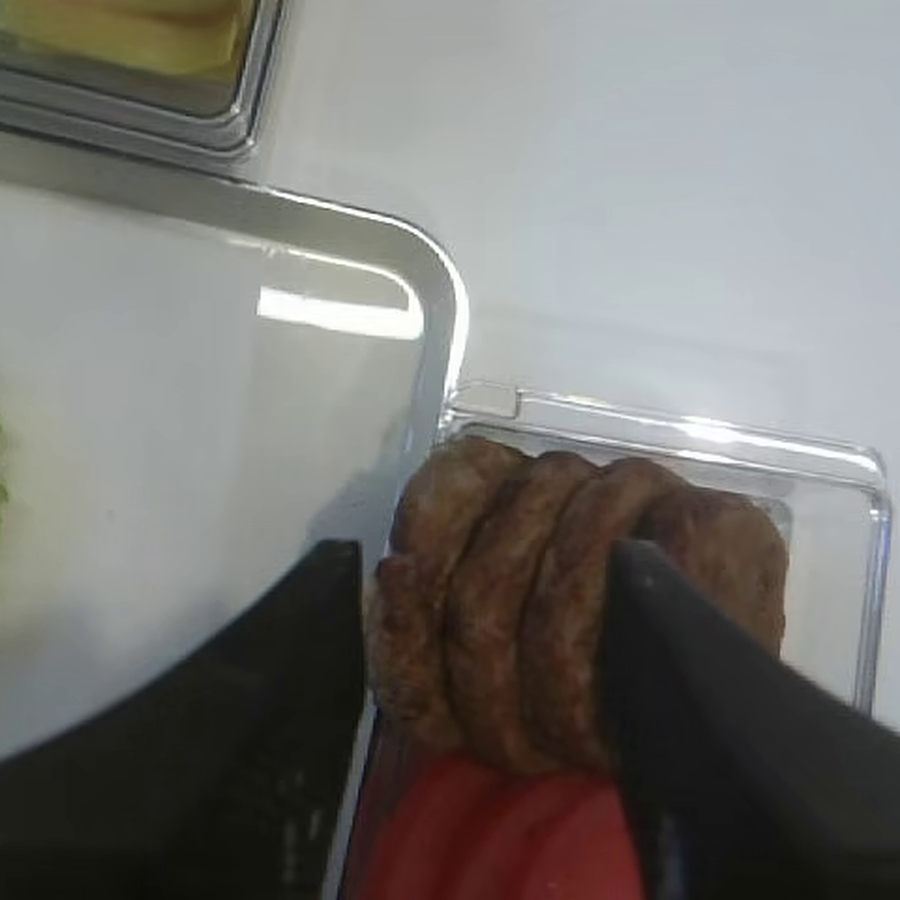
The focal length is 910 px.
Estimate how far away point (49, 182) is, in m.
0.29
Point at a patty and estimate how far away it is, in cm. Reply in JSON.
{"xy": [495, 572], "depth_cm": 23.1}
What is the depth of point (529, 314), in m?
0.31
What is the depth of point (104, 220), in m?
0.29
